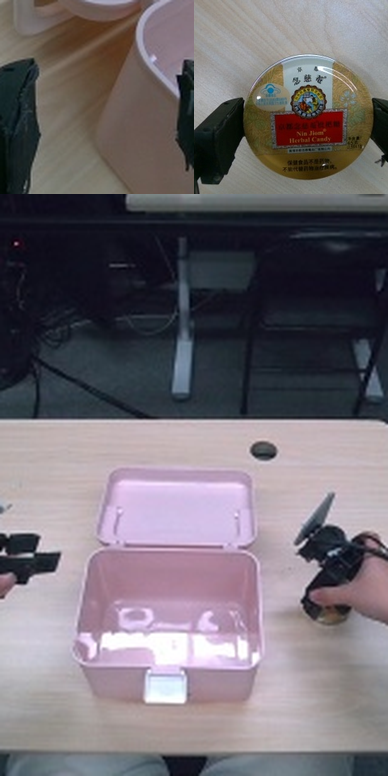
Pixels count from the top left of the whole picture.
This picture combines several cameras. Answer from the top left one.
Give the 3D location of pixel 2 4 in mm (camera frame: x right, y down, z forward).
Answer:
(-81, -80, 307)

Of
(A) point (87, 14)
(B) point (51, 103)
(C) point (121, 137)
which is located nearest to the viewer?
(A) point (87, 14)

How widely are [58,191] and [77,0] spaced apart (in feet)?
0.43

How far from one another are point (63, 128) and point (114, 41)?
0.300 ft

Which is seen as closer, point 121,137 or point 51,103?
point 121,137

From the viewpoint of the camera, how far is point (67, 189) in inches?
9.91

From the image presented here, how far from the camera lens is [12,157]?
0.251 feet

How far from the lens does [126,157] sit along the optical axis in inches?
9.16

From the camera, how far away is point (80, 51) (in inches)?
11.90

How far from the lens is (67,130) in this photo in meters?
0.27

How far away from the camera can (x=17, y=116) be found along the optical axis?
8.2 cm

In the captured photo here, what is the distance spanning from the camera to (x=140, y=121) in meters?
0.20

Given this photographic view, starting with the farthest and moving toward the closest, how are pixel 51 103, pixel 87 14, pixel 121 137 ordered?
pixel 51 103
pixel 121 137
pixel 87 14

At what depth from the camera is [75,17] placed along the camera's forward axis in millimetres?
317

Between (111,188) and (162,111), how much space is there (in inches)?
4.11

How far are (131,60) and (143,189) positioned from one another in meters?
0.10

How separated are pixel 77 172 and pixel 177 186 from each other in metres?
0.08

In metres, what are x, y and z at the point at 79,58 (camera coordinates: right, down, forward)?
(-0.015, -0.031, 0.299)

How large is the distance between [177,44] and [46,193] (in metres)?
0.14

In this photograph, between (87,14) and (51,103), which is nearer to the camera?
(87,14)

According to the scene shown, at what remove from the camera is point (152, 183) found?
0.22 meters

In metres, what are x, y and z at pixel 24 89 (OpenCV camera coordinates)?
(-0.018, -0.002, 0.090)
